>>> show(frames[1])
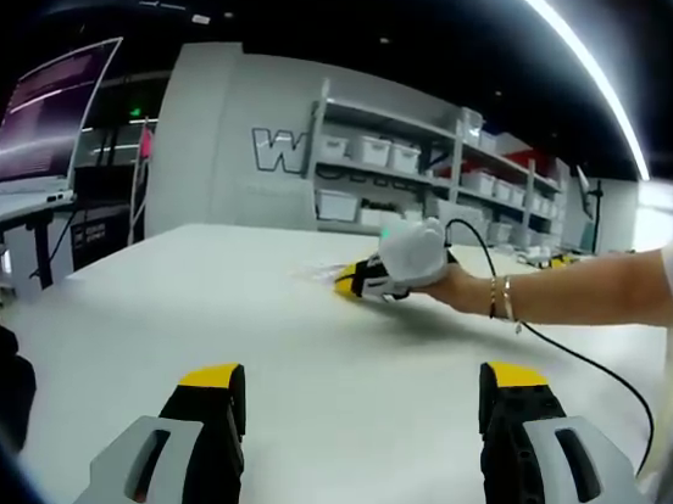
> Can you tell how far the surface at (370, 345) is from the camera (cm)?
25.3
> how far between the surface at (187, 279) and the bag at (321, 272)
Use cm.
25.0
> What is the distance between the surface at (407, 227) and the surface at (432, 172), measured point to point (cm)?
299.6
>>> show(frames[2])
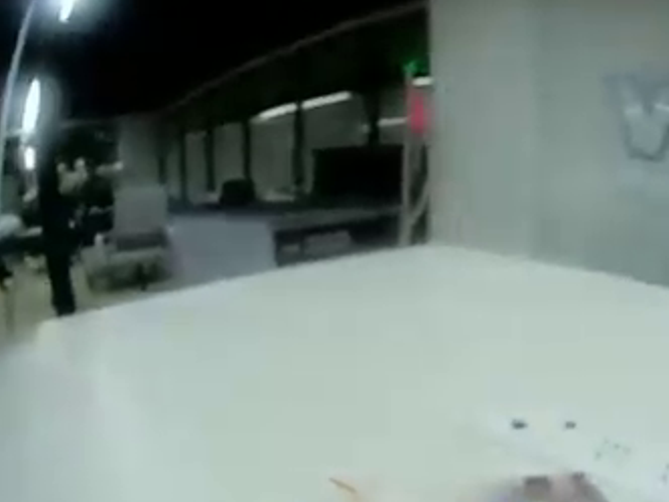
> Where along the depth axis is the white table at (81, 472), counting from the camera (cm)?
18.4
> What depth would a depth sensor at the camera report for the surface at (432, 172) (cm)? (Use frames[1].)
289.1
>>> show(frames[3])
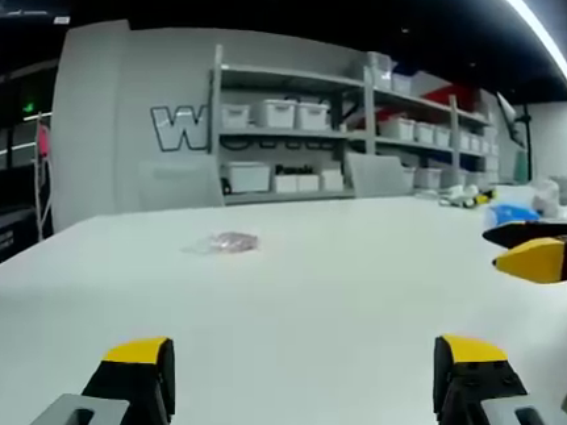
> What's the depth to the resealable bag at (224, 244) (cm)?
49.0
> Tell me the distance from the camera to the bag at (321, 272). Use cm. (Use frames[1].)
49.7
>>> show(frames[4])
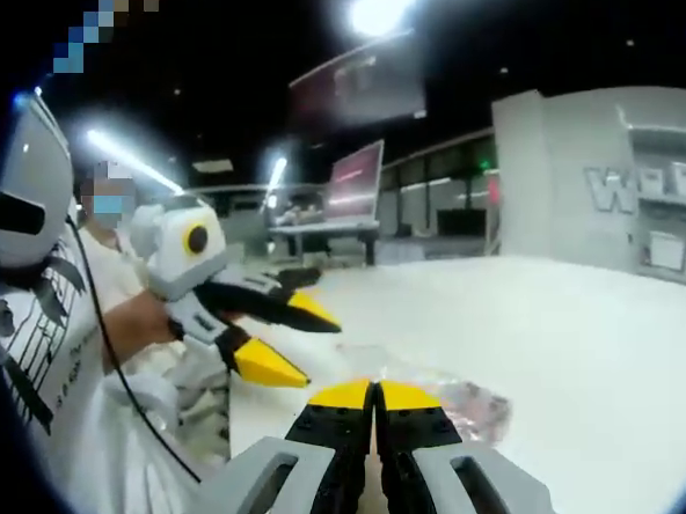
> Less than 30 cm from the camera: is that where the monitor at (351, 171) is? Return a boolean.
false
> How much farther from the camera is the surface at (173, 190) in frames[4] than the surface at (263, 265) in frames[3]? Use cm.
334.2
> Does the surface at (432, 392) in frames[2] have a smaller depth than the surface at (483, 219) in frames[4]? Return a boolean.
true
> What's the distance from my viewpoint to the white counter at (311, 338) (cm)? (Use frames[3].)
21.0
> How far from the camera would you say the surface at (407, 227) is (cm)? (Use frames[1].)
26.2
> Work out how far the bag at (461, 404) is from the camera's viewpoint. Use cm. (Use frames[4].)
13.4
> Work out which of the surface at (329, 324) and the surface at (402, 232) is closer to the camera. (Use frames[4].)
surface at (329, 324)
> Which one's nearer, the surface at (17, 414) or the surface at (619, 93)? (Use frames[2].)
surface at (17, 414)
